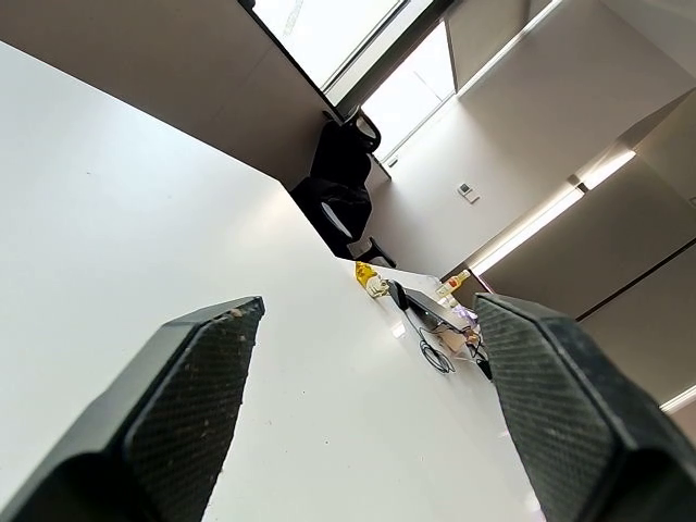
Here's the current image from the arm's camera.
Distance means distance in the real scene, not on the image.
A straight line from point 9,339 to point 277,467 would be 18.5cm long.
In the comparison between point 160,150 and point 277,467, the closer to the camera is point 277,467.
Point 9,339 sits 17.2cm from the camera.
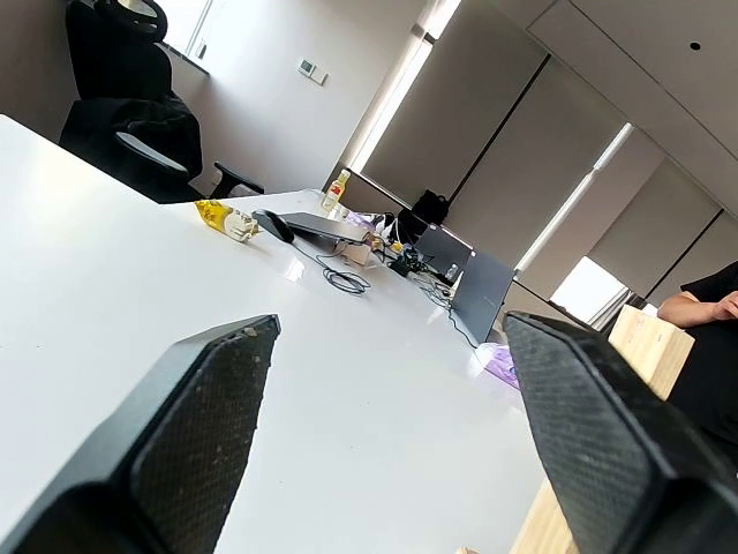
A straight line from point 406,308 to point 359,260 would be 21.4cm long.
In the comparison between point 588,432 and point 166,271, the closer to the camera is point 588,432.
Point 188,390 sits 6.0cm from the camera.
